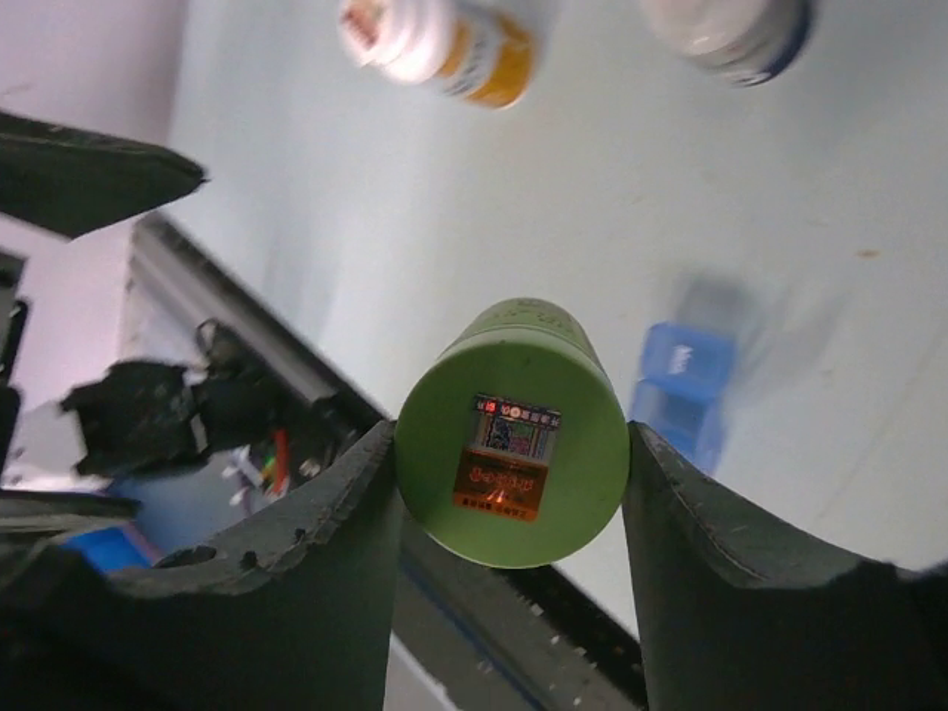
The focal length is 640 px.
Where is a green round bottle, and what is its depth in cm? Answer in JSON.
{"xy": [511, 428], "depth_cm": 12.7}
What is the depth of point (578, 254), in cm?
36.0
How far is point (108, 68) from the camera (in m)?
0.612
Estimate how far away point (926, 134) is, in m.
0.253
